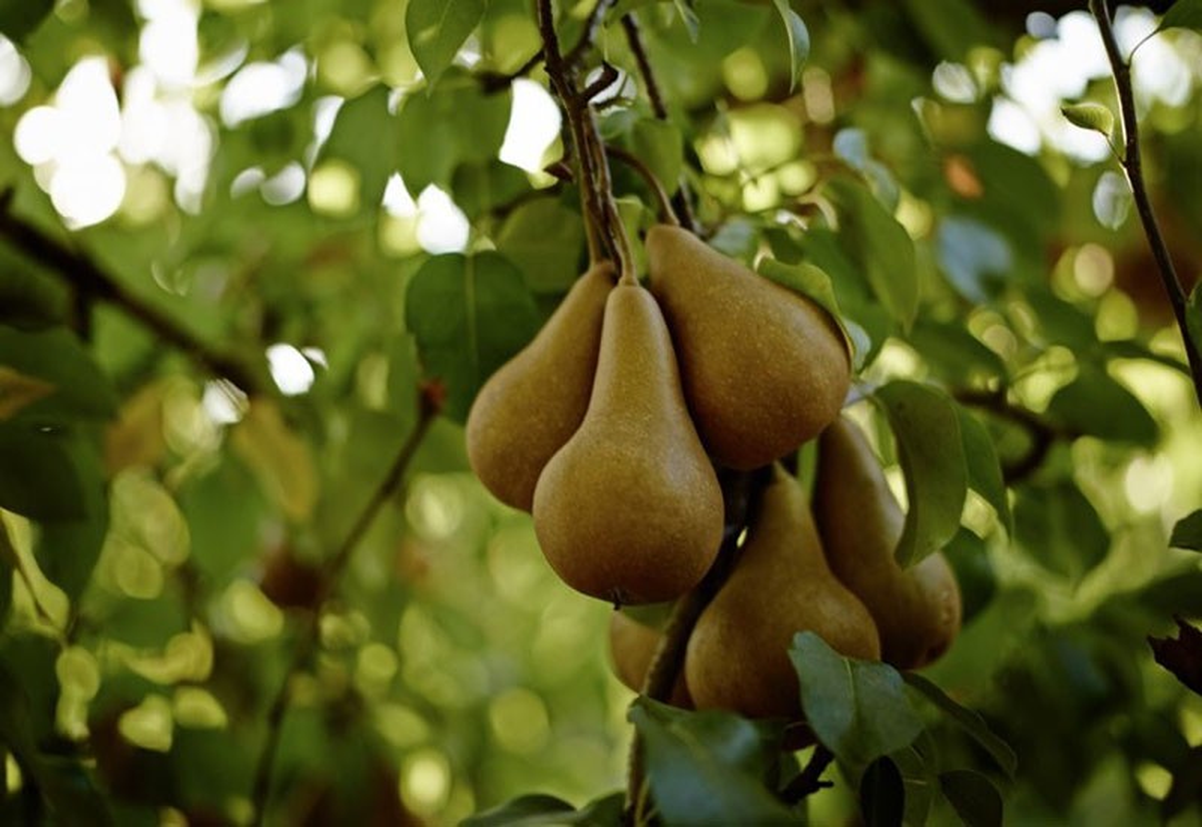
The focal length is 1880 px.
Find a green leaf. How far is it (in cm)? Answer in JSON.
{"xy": [926, 465], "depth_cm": 72.7}
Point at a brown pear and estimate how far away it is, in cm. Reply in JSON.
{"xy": [630, 471], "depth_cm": 62.5}
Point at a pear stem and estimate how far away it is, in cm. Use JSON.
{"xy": [649, 182], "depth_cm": 74.3}
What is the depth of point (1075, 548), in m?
0.974
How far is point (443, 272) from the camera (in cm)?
81.5
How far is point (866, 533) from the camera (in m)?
0.734
